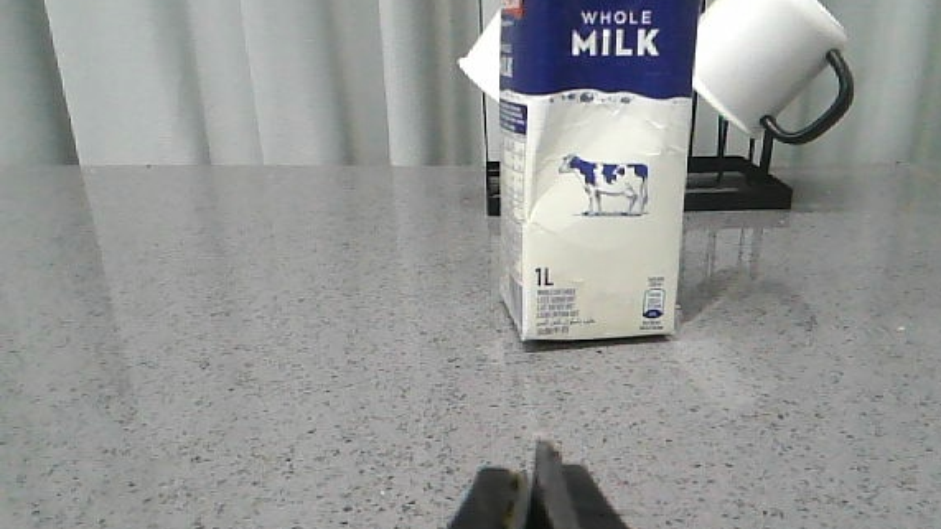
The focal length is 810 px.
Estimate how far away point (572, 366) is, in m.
0.354
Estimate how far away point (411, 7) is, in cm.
70.3
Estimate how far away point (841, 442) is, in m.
0.294
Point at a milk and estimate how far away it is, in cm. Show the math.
Pixel: (599, 46)
Edges: (502, 154), (687, 157)
Span in the image = √((687 - 502)² + (157 - 154)²) = 185 px
Real span ≈ 8.0 cm
Distance = focal length × real span / span in the image = 810 × 8.0 / 185 = 35.0 cm
